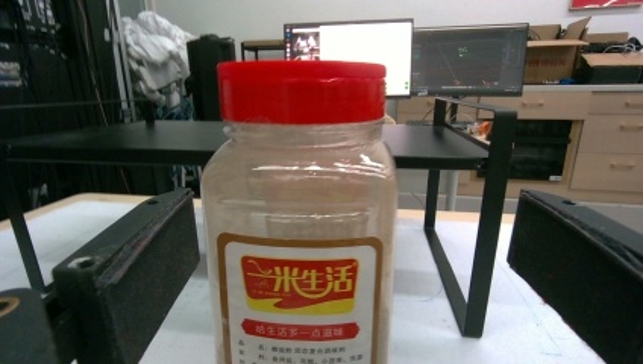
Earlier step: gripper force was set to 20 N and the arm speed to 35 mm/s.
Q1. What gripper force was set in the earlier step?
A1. 20 N

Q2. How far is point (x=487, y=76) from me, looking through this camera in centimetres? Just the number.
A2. 152

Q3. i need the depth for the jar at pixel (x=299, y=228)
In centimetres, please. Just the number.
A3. 10

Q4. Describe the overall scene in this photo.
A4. A clear container with a lid and a printed label stands between two dark gripper jaws above a white work surface. Behind it is a low rack, with two monitors, drawers and some cardboard boxes further back. The room looks like a lab or workshop.

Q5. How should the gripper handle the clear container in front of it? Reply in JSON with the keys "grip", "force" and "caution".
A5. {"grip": "close the jaws evenly on both sides of the body", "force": "gentle but firm", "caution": "keep it upright and avoid squeezing hard enough to dent the sides"}

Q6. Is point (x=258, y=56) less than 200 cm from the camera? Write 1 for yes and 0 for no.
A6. 0

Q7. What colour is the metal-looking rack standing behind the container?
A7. The rack is black.

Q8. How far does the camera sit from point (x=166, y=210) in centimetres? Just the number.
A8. 8

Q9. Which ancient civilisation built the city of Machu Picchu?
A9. Machu Picchu was built by the Inca.

